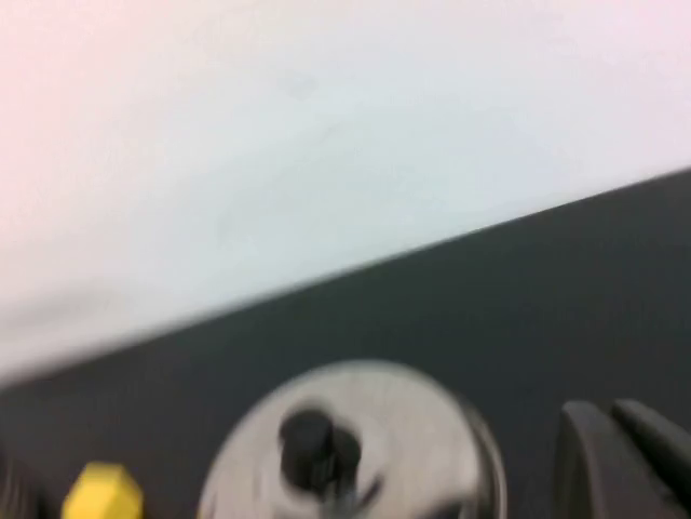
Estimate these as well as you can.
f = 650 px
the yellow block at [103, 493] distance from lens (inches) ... 18
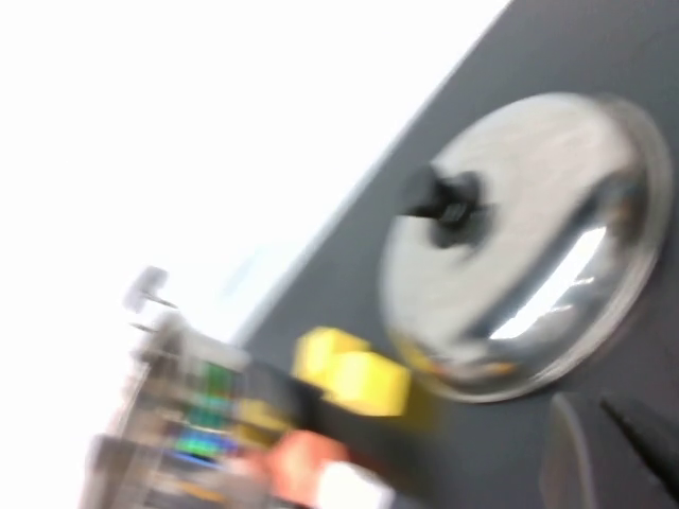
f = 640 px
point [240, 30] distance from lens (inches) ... 24
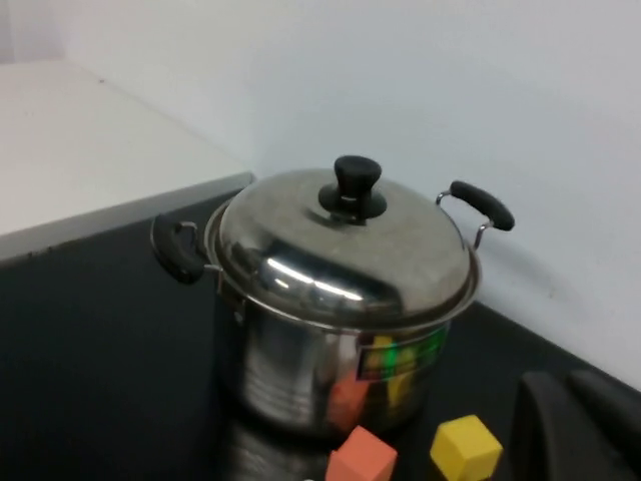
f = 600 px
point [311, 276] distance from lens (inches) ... 16
